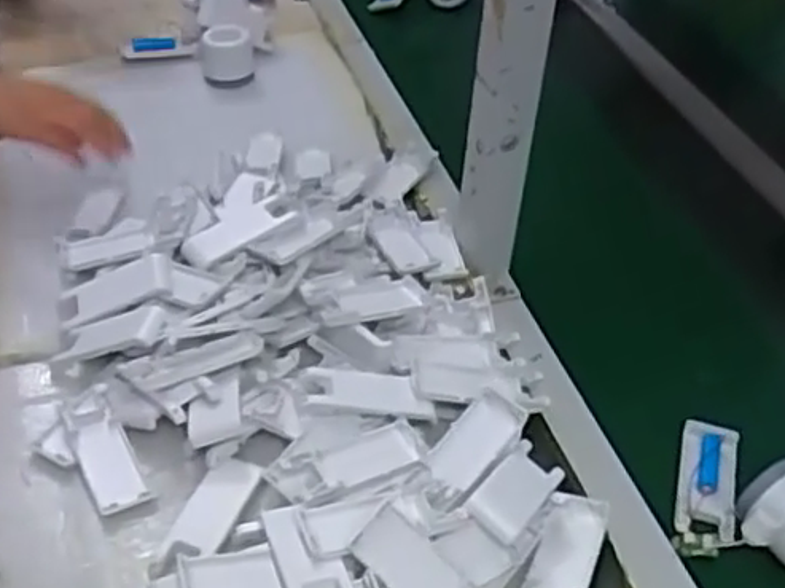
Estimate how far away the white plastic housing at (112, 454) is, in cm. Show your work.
Edge pixels: (82, 394), (129, 509)
True size ≈ 9.0 cm
Size in pixels = √((129 − 82)² + (509 − 394)²) = 124 px
Focal length ≈ 930 px
Distance = focal length × true size / size in pixels = 930 × 9.0 / 124 = 67.5 cm
